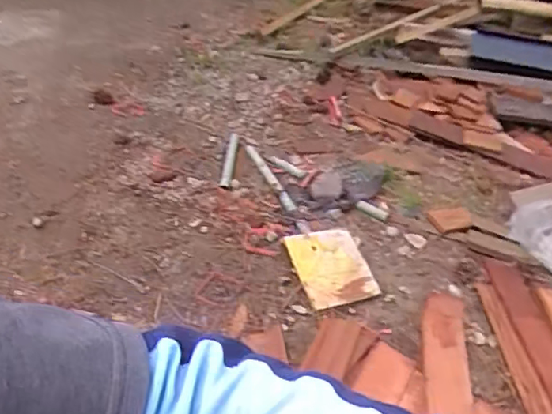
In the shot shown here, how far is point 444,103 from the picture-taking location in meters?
1.554

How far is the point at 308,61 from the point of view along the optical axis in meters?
1.803

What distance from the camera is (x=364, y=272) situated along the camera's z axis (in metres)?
1.021

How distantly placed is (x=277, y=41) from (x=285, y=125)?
0.633m

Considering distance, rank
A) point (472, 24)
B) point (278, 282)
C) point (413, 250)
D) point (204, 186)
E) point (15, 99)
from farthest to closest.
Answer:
point (472, 24), point (15, 99), point (204, 186), point (413, 250), point (278, 282)

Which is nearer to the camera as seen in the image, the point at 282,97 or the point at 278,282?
the point at 278,282

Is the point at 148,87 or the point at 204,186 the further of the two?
the point at 148,87

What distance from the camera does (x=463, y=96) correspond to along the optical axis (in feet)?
5.092

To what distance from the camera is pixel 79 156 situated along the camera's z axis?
134.3 centimetres

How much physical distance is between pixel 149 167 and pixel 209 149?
172mm

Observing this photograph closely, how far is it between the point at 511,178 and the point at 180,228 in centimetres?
82.0

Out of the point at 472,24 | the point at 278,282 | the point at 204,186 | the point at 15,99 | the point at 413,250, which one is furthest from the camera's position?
the point at 472,24

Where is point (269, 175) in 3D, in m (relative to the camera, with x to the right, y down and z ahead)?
(-0.016, -0.074, 1.290)

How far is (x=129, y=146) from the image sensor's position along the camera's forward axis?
54.77 inches

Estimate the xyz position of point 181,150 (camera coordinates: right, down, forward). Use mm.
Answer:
(-240, -144, 1382)

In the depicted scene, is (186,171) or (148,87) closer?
(186,171)

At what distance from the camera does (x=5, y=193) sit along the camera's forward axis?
117.6 cm

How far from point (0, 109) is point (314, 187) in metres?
0.976

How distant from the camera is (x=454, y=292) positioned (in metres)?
1.016

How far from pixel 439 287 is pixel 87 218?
71.9 centimetres

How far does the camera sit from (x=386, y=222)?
3.831ft

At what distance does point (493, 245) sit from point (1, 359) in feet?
3.494

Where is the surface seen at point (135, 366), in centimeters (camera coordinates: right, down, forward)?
(-6.0, 6.9, 23.3)
